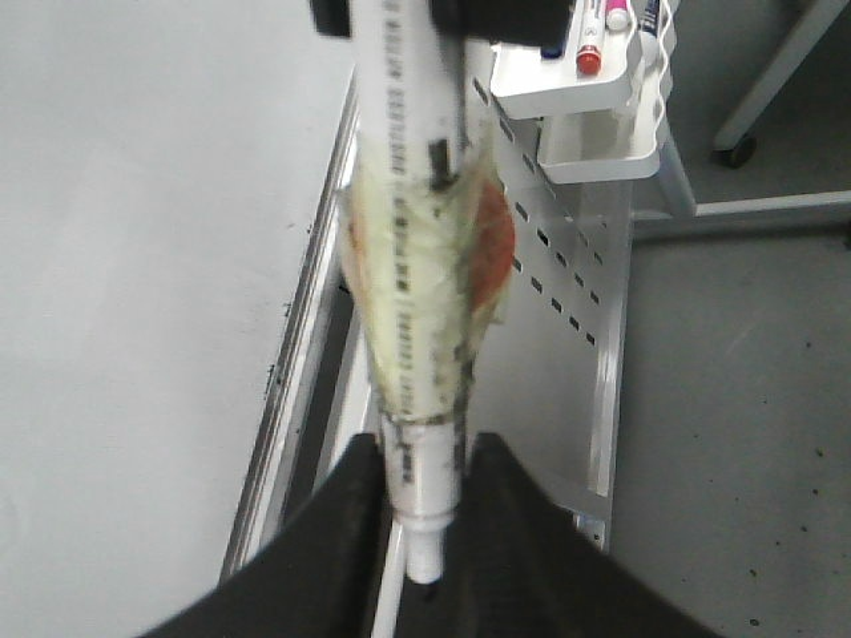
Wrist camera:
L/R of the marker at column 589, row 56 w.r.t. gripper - right
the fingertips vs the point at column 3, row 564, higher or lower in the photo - higher
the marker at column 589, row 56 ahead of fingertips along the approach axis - 33.3 cm
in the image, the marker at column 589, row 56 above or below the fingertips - above
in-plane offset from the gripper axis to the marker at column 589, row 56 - right: 10.6 cm and up: 6.6 cm
